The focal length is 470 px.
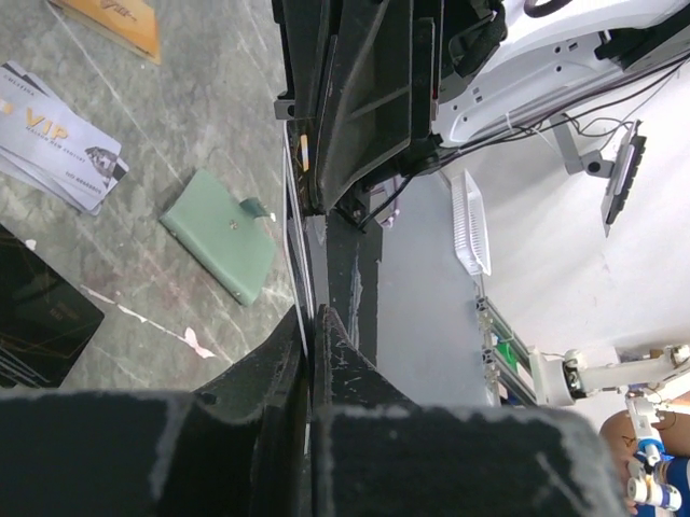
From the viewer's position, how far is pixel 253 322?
0.416m

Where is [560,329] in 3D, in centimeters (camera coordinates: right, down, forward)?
(98.2, 32.3, 213.8)

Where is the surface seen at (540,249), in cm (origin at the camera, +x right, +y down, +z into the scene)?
(66.2, -3.1, 158.9)

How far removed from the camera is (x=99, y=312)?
292 mm

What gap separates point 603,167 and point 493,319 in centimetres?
37.9

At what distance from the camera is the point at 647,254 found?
161.1 centimetres

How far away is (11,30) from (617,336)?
2474 mm

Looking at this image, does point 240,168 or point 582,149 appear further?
point 582,149

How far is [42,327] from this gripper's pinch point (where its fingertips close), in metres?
0.199

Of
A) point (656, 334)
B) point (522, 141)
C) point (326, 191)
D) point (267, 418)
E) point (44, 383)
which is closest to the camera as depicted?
point (267, 418)

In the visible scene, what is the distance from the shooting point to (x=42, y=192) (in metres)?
0.292

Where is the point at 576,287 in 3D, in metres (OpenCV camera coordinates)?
(0.892, 0.111, 1.807)

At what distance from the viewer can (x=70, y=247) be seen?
29.6cm

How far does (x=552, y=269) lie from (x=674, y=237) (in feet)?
1.252

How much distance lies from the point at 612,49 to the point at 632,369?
86.7cm

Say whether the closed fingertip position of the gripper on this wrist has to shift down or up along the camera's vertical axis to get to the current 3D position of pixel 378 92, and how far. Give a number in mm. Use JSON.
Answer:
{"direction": "up", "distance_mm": 88}

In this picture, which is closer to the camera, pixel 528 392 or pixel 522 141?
pixel 528 392

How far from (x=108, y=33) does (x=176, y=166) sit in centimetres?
11.9

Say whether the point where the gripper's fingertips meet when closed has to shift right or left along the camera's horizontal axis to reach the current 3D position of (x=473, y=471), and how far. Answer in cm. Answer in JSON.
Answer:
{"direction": "right", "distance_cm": 1.8}

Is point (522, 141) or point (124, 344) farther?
point (522, 141)

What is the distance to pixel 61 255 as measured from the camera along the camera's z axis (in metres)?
0.290

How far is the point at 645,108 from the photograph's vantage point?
3.548 ft

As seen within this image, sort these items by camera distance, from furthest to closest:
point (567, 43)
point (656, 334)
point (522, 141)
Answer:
point (656, 334) > point (522, 141) > point (567, 43)

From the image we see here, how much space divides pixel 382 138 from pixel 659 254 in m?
1.764

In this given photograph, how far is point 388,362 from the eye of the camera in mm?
597

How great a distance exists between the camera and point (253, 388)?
8.2 centimetres

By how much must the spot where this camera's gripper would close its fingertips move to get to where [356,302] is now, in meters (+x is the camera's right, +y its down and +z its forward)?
(0.023, 0.035, 0.420)
